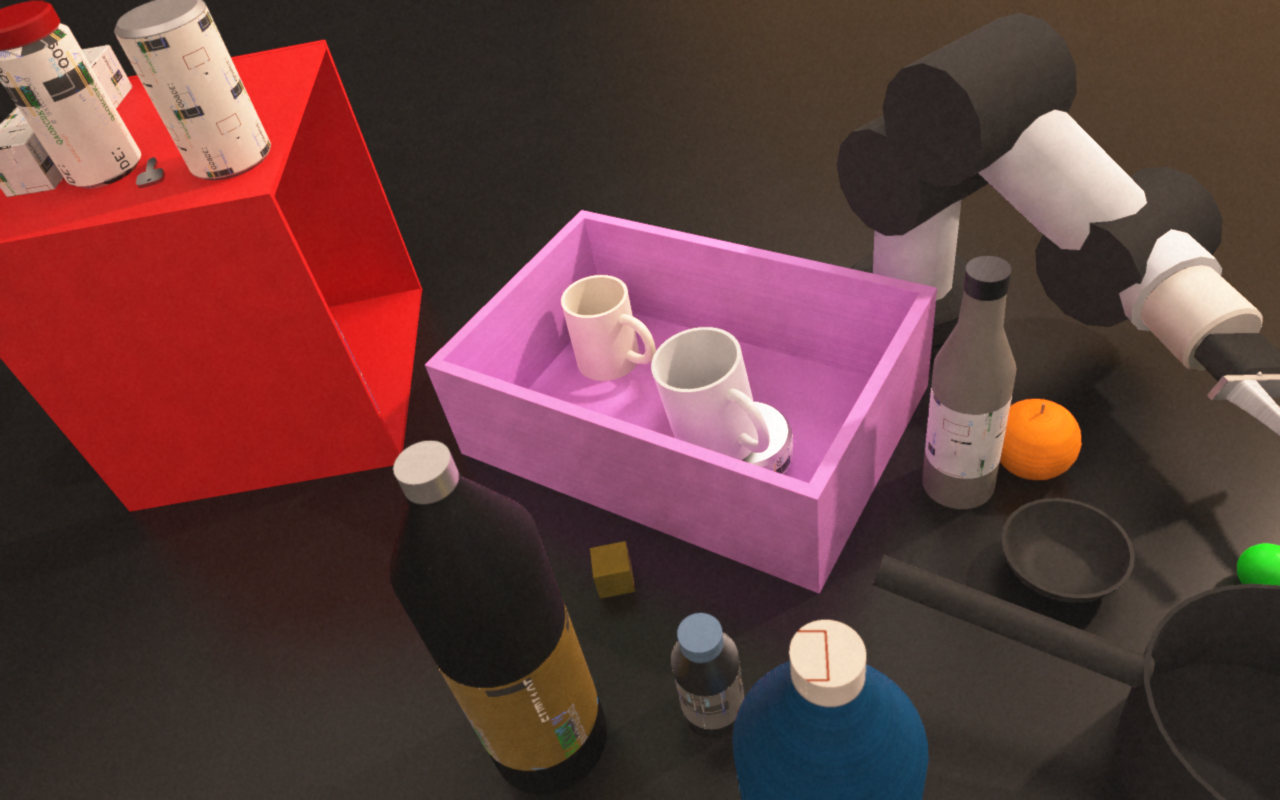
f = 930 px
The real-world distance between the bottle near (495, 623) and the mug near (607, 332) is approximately 45 centimeters.
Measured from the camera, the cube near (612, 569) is 76 centimeters away.
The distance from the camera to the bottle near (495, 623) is 52 centimeters.
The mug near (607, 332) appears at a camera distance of 92 centimeters.
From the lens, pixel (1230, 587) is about 60 centimeters away.
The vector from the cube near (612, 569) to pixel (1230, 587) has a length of 43 centimeters.
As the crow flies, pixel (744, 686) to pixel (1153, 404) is 46 centimeters.
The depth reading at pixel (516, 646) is 54 centimeters.
